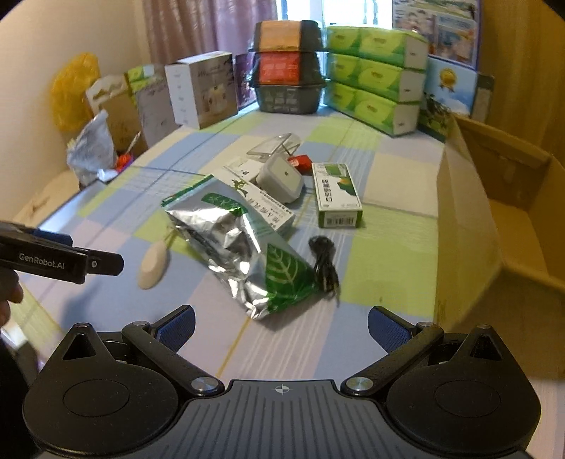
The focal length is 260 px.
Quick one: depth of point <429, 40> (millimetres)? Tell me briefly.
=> The distance between the lens and point <429, 40> is 406 mm.
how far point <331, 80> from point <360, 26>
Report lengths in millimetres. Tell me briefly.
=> The distance separating point <331, 80> and point <360, 26> is roughly 189 mm.
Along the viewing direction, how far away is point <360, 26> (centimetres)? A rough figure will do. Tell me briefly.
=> From the lens, point <360, 26> is about 44 cm away.
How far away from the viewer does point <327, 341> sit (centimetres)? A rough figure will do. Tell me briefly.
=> Along the camera's viewing axis, point <327, 341> is 23 cm out.
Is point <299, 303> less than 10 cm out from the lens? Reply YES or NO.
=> NO.
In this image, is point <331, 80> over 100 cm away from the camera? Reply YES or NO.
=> NO.
